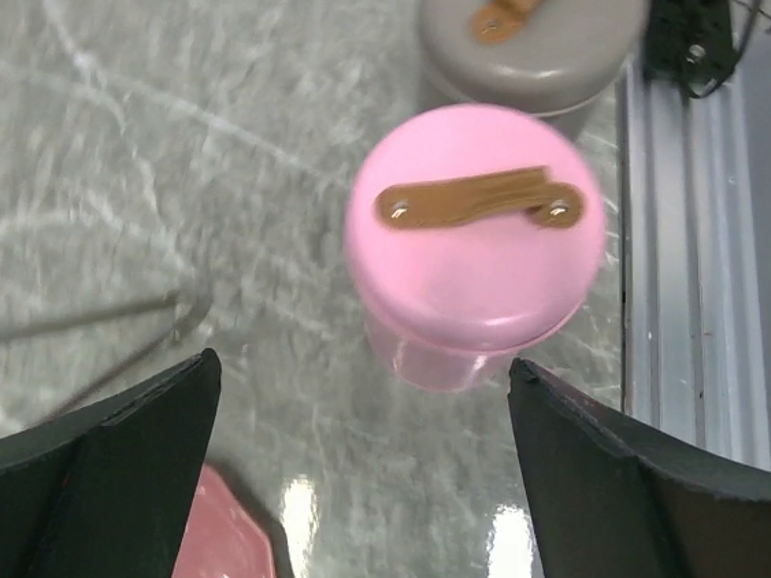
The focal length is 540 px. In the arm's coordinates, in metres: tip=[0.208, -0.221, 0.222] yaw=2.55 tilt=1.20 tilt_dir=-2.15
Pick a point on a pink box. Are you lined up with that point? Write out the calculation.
Pink box: at (475, 248)
Where the gripper would land if it went straight down: (393, 433)
Gap right in the picture: about 0.038 m
Gap up in the picture: about 0.057 m
Picture right, in the arm's axes = (cos(yaw), sin(yaw)) = (cos(2.55), sin(2.55)) = (-0.830, 0.558)
Picture up, in the arm's axes = (-sin(yaw), cos(yaw)) = (-0.558, -0.830)
Move = gap right * picture right + gap up * picture up = 0.038 * (-0.830, 0.558) + 0.057 * (-0.558, -0.830) = (-0.063, -0.026) m
New position = tip + move = (0.208, -0.221) + (-0.063, -0.026) = (0.145, -0.247) m
Distance to move = sqrt((-0.063)^2 + (-0.026)^2) = 0.068 m
Lined up (within 0.02 m)? 0.068 >= 0.02, so no
